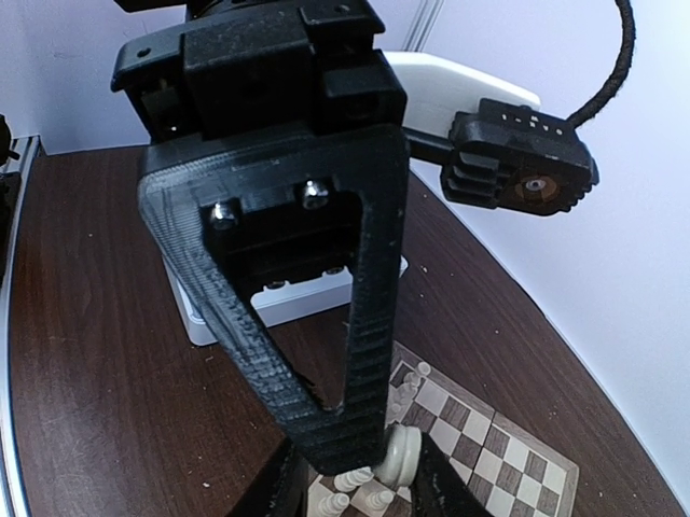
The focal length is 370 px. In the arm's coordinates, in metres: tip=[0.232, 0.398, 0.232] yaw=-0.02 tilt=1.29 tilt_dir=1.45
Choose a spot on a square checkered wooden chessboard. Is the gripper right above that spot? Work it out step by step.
Square checkered wooden chessboard: at (513, 473)
Spot straight below the gripper: (356, 450)
Error right in the picture ≈ 0.236 m
Error up in the picture ≈ 0.049 m (as if seen from straight overhead; perspective puts the point's pixel below the landing spot)
Picture right, in the arm's axes = (cos(yaw), sin(yaw)) = (cos(-0.02), sin(-0.02)) = (1.000, -0.020)
Picture up, in the arm's axes = (-sin(yaw), cos(yaw)) = (0.020, 1.000)
Move = error right × picture right + error up × picture up = 0.236 × (1.000, -0.020) + 0.049 × (0.020, 1.000) = (0.237, 0.044) m
Goal = tip + move = (0.232, 0.398) + (0.237, 0.044) = (0.469, 0.442) m
Distance to move = √(0.237² + 0.044²) = 0.241 m
Lined up (within 0.02 m)? 0.241 ≥ 0.02, so no
